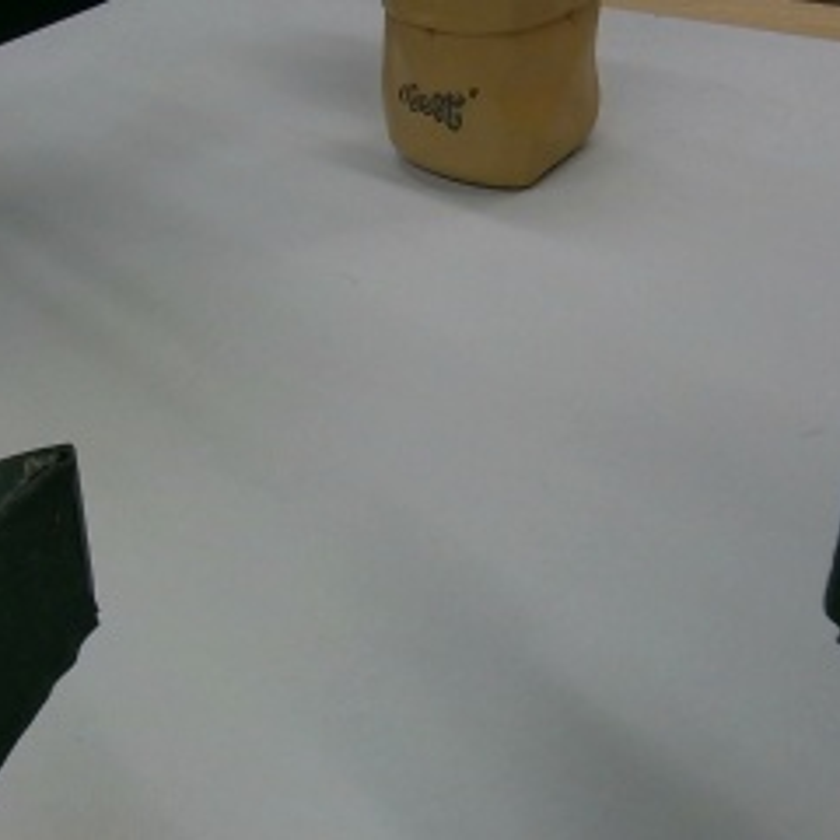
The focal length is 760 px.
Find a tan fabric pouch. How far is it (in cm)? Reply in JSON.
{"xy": [488, 61], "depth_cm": 25.7}
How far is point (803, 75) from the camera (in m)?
0.32
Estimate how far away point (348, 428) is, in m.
0.21
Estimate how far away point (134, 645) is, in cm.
17.5
